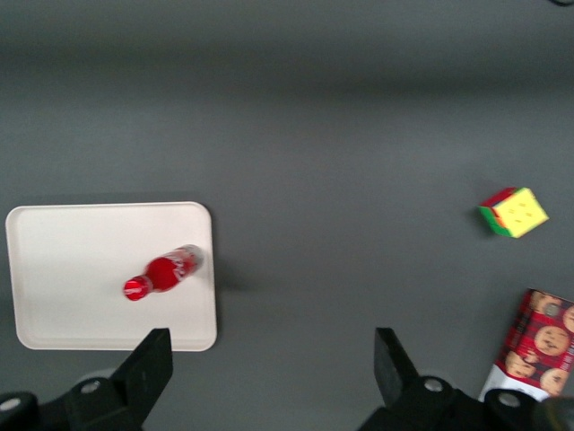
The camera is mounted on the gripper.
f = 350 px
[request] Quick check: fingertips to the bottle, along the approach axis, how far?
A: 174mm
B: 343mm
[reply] B: 343mm
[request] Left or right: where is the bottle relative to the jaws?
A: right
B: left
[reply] B: left
